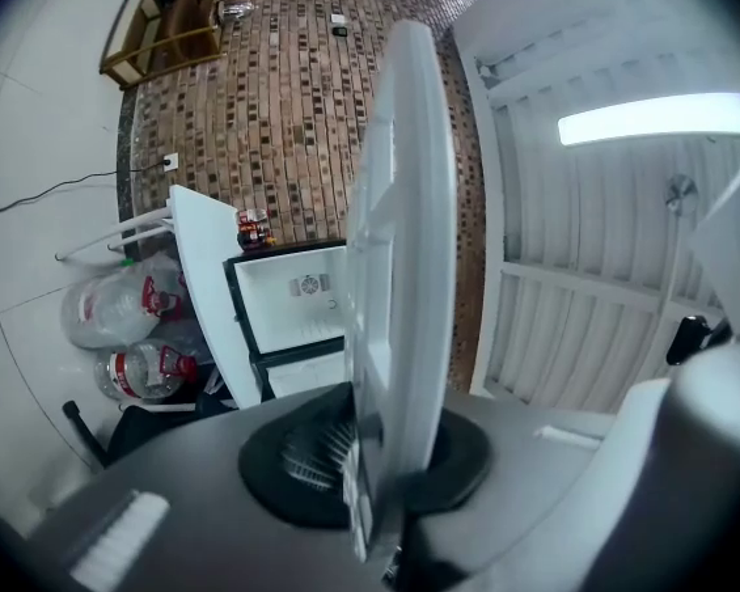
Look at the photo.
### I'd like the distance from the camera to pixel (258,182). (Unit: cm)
about 79.2 centimeters

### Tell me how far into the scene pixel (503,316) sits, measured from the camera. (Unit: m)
about 1.820 meters

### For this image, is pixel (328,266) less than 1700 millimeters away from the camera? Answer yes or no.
yes

